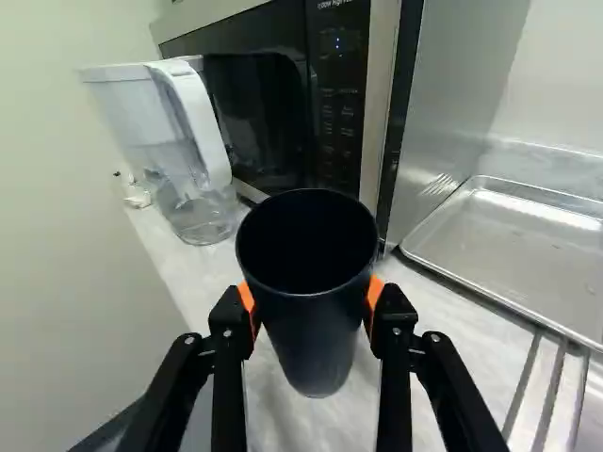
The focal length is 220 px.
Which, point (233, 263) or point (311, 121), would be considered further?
point (233, 263)

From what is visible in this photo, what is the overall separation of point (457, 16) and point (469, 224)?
281mm

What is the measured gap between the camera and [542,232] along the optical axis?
1.079 ft

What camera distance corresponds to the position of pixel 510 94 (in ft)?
1.311

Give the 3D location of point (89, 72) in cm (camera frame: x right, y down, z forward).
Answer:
(-22.5, -16.8, 21.8)

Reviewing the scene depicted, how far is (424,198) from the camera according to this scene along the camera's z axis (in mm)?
307

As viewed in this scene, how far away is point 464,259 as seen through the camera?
0.300 meters

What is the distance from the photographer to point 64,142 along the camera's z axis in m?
0.461

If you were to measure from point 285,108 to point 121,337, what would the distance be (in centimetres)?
93.1

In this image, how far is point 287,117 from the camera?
0.251 meters

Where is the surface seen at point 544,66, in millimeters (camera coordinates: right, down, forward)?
(389, -284, 350)

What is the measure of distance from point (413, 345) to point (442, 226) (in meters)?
0.295

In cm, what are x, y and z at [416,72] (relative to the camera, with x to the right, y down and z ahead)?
(8.1, -12.5, 16.7)

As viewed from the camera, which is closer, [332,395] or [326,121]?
[332,395]

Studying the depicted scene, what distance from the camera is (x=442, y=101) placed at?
21.8 cm

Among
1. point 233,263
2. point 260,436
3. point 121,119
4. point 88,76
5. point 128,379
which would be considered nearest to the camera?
point 260,436

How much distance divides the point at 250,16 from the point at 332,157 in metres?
0.161

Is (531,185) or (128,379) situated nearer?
(531,185)

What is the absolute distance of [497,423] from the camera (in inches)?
6.63

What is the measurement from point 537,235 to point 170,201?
545mm

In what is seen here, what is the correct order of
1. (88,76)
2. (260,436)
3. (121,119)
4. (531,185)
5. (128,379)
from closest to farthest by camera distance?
(260,436) < (88,76) < (121,119) < (531,185) < (128,379)

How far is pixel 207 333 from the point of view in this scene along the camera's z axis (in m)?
0.259

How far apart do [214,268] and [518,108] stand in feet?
1.984
